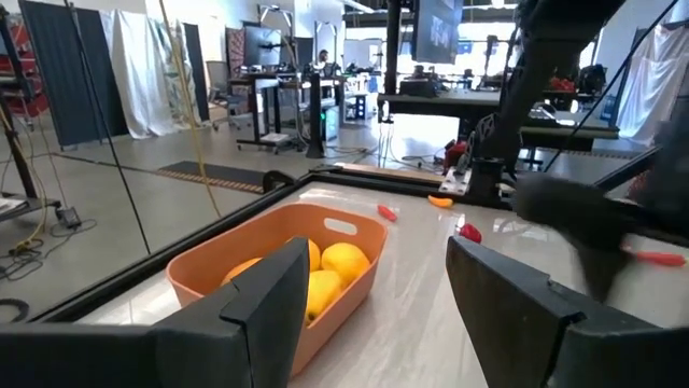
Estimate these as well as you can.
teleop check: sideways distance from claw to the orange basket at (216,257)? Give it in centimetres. The side-to-side move that centers the gripper on the orange basket at (216,257) is 14.5 centimetres to the left.
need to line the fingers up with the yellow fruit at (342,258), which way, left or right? In the photo, the yellow fruit at (342,258) is found to the left of the gripper.
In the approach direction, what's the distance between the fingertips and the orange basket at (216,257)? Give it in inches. Projected onto the approach axis, the distance from the fingertips to the orange basket at (216,257) comes to 8.6 inches.
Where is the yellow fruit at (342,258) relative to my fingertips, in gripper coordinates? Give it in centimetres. Using the gripper's own axes, the move from the fingertips to the yellow fruit at (342,258) is 1.6 centimetres to the left, 14.0 centimetres down and 24.4 centimetres forward.
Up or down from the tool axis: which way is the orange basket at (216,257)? For pointing at the orange basket at (216,257), the required vertical shift in the gripper's frame is down.
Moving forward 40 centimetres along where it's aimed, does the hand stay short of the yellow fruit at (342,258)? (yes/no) No
